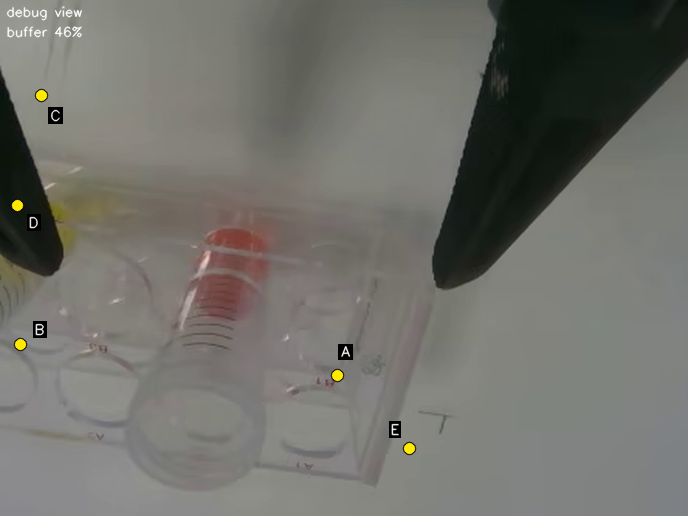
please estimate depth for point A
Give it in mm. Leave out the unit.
251

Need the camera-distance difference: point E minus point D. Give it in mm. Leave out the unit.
182

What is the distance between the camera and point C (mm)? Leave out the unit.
185

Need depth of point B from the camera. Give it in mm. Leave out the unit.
224

